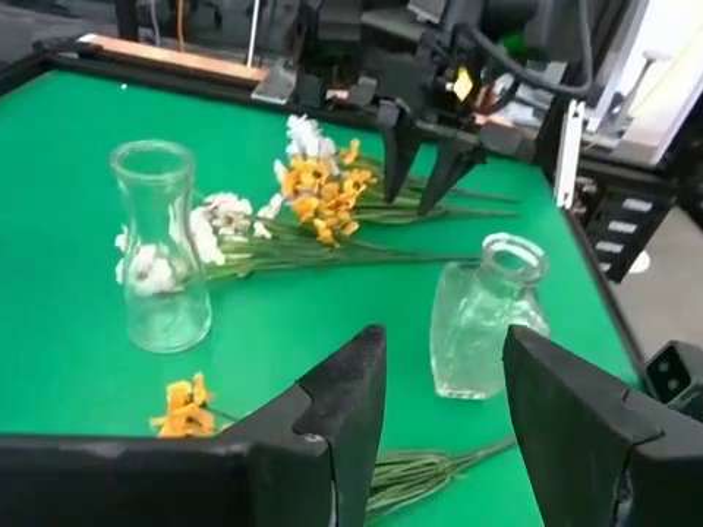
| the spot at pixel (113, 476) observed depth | 3.6 centimetres |
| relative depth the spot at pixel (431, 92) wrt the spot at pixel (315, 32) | -27.4 centimetres |
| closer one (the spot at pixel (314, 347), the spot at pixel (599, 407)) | The spot at pixel (599, 407) |
